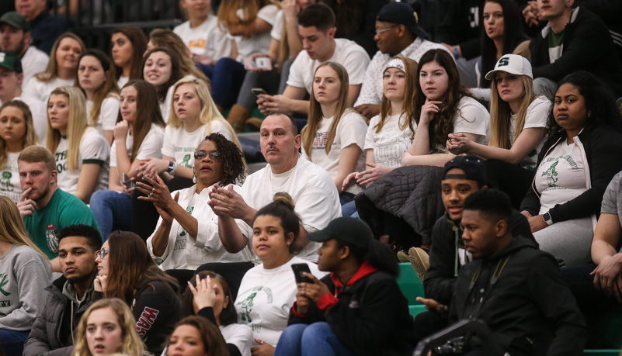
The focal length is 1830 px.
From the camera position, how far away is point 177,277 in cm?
1108

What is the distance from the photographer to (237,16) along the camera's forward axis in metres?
18.1

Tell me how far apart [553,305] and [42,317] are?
3.74 metres

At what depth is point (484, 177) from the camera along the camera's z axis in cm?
923

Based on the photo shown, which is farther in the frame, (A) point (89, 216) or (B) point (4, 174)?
(B) point (4, 174)

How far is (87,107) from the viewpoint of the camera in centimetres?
1695

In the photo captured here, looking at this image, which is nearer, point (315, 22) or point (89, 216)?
point (89, 216)

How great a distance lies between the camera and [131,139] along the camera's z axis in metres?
15.2

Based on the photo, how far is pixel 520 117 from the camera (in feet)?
39.1

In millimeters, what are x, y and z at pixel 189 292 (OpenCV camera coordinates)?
(-626, 590, 9477)

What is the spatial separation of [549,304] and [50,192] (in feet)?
19.1

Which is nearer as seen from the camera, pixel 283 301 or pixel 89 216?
pixel 283 301

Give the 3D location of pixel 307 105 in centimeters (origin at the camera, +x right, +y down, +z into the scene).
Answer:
(-3, -60, 1516)

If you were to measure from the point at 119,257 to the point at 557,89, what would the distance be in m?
2.88

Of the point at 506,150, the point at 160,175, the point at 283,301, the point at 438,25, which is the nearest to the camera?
the point at 283,301

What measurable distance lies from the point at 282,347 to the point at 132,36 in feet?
30.3

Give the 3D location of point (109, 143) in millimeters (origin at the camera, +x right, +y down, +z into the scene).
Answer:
(-1787, -304, 16281)

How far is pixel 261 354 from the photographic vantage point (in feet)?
29.8

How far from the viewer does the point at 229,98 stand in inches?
711

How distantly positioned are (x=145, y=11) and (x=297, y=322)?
12.8 metres

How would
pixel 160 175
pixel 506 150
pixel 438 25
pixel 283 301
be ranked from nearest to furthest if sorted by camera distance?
1. pixel 283 301
2. pixel 506 150
3. pixel 160 175
4. pixel 438 25

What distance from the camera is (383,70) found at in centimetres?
1346

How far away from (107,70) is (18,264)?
6109 millimetres
